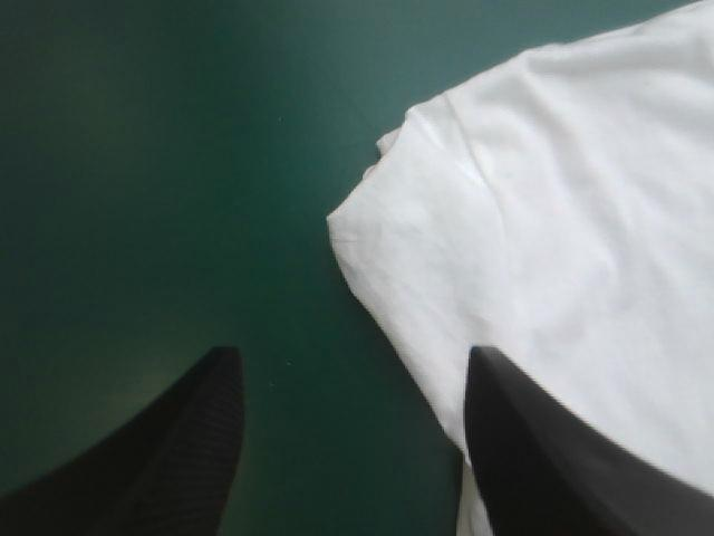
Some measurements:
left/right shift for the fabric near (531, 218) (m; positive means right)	+0.09
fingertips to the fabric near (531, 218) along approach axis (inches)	6
